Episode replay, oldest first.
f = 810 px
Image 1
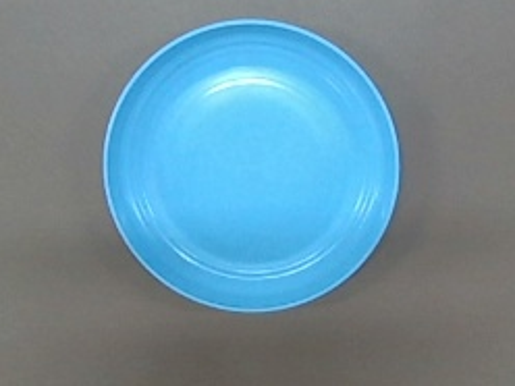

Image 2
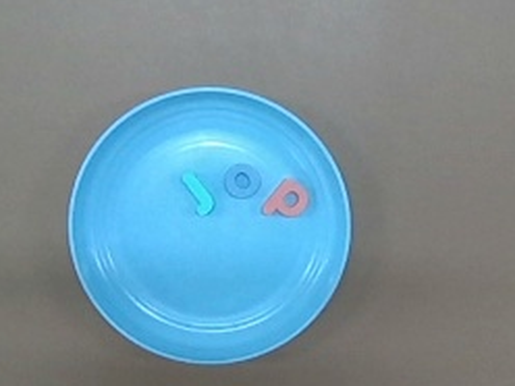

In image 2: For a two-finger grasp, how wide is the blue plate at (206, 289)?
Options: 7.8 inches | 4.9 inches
7.8 inches
